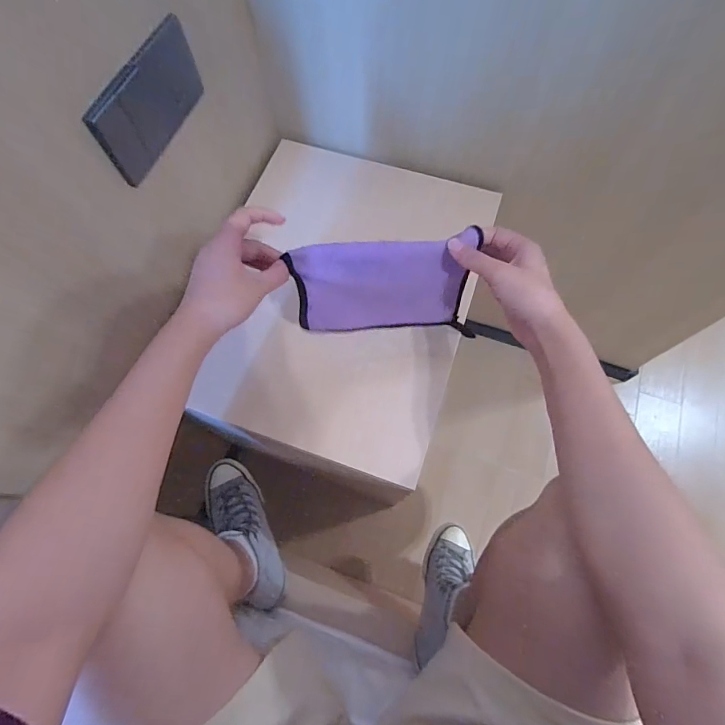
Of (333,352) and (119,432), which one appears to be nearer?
(119,432)

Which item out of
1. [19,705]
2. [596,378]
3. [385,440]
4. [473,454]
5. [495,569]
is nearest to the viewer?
[19,705]

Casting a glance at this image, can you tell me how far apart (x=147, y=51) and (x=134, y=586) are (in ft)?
1.631

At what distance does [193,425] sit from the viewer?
73.2 cm

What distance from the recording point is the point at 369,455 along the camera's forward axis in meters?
0.557

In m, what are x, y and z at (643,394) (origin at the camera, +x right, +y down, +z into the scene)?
(0.739, 0.085, 1.088)

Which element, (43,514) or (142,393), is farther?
(142,393)

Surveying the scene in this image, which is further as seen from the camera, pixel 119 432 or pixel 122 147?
pixel 122 147

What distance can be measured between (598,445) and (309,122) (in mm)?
643

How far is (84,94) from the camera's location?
0.386 meters

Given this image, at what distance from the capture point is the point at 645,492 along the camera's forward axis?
0.280 m

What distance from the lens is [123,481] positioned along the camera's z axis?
28.2 cm

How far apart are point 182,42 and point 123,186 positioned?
0.174 meters

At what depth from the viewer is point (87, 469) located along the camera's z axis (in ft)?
0.880

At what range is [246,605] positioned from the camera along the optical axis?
59.6cm

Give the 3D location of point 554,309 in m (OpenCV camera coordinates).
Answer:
(0.163, -0.045, 0.351)

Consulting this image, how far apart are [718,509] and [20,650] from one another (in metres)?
1.428

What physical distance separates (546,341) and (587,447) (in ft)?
0.297

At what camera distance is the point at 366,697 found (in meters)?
0.518

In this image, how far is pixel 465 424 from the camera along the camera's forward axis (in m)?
1.096

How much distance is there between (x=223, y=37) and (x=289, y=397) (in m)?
0.464

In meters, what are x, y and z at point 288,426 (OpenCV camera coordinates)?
(-0.102, 0.088, 0.569)

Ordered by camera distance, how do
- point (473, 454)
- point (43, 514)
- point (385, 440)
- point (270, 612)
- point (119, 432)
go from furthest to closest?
point (473, 454)
point (270, 612)
point (385, 440)
point (119, 432)
point (43, 514)
